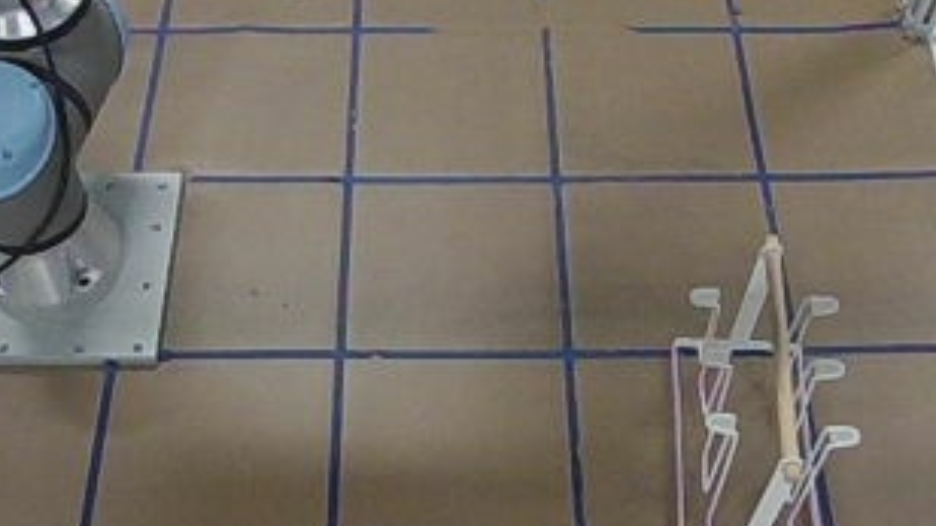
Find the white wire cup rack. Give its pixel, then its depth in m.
(749, 451), 1.117 m
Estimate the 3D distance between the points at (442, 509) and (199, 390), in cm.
28.5
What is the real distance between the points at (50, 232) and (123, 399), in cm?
18.1
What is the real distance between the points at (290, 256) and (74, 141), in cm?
26.0
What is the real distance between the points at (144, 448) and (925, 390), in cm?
79.7
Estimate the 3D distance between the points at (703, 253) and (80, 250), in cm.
66.9
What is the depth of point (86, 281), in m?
1.18
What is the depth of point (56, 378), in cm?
116.9
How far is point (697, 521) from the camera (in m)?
1.08
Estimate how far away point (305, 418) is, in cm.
114.3
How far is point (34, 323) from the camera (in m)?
1.19
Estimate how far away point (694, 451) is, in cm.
111.3
